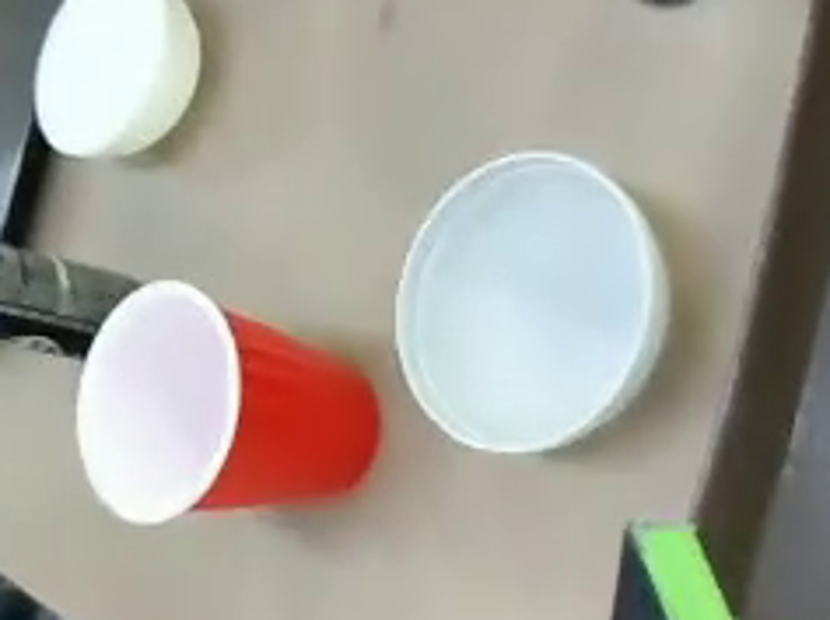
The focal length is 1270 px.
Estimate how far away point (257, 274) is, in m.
0.633
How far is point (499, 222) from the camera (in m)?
0.502
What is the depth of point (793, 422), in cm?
41.5
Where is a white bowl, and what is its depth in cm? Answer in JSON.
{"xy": [534, 288], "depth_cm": 50.7}
